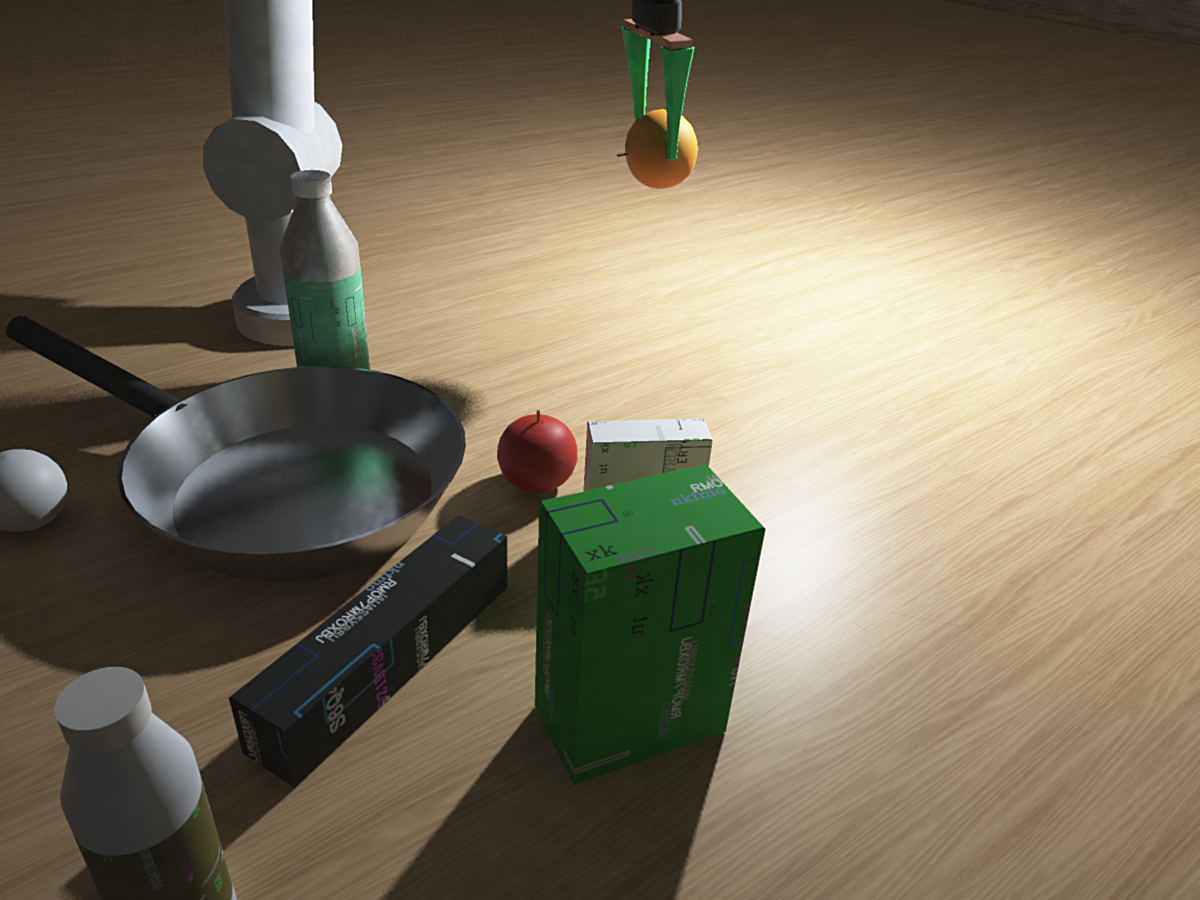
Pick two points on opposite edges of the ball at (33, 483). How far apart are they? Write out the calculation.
Actual size ≈ 5.3 cm
Endpoints: (33, 451), (33, 529)
Size in the image = 529 − 451 = 78 px
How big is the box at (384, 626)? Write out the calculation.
Actual size ≈ 19.4 cm
Endpoints: (247, 756), (489, 528)
Size in the image = √((489 − 247)² + (756 − 528)²) = 332 px
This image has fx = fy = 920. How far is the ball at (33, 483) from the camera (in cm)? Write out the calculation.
Distance = focal length × actual size / size in the image = 920 × 5.3 / 78 = 62.5 cm
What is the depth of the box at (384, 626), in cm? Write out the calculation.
Distance = focal length × actual size / size in the image = 920 × 19.4 / 332 = 53.8 cm
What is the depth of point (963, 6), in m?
3.063
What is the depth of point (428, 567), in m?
0.569
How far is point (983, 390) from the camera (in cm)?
89.0
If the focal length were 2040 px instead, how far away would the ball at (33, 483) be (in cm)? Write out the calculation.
Distance = focal length × actual size / size in the image = 2040 × 5.3 / 78 = 138.6 cm
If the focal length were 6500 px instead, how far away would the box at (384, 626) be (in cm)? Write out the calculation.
Distance = focal length × actual size / size in the image = 6500 × 19.4 / 332 = 379.8 cm
